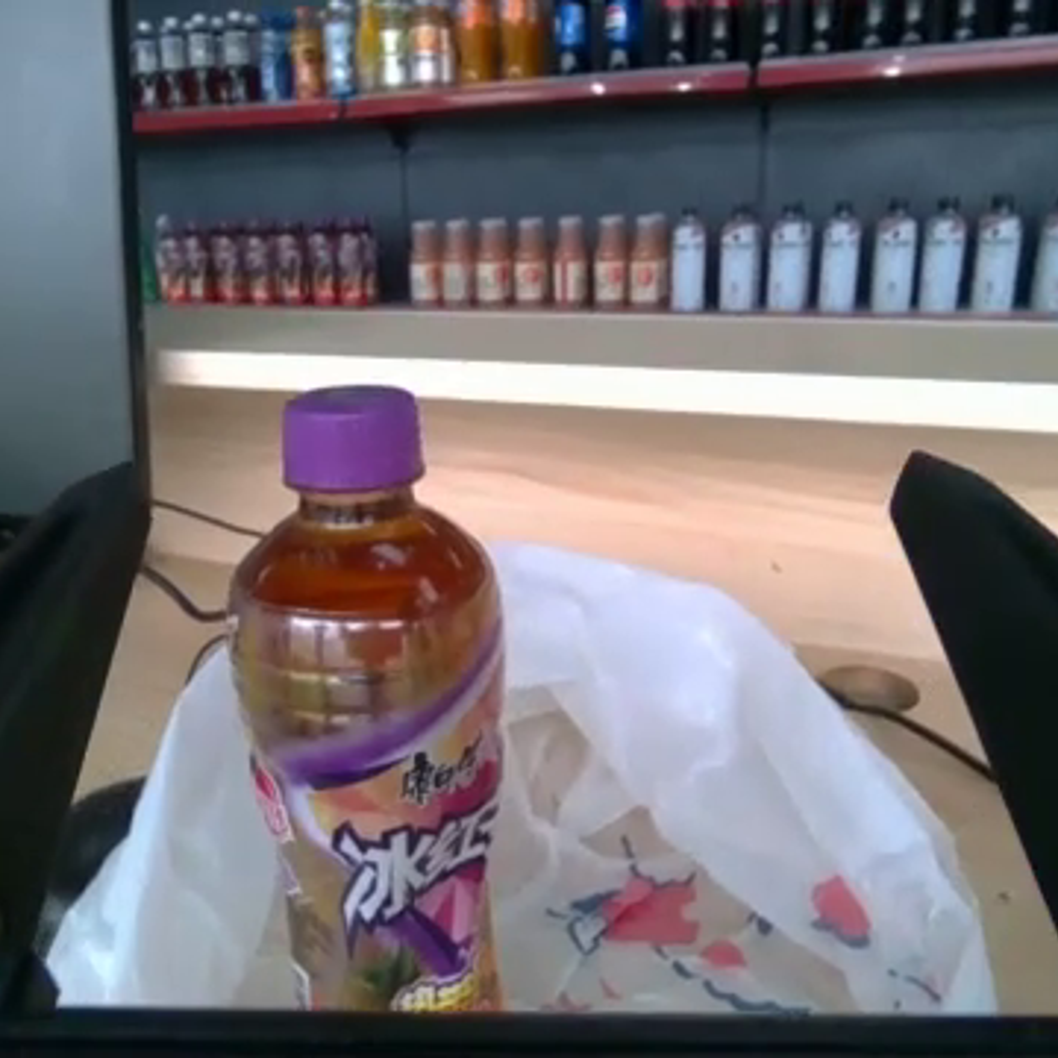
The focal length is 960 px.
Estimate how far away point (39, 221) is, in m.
0.490
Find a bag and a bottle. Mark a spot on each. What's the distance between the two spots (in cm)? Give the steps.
Bag: pixel (727, 877), depth ~ 36.7 cm
Bottle: pixel (365, 601), depth ~ 20.8 cm
Gap across the image ~ 16.9 cm
Depth gap = 36.7 - 20.8 = 15.9 cm
Straight-line distance = sqrt(gap across the image**2 + depth gap**2) = sqrt(16.9**2 + 15.9**2) = 23.2 cm
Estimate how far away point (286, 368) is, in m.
0.503
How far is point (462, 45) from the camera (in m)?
1.815
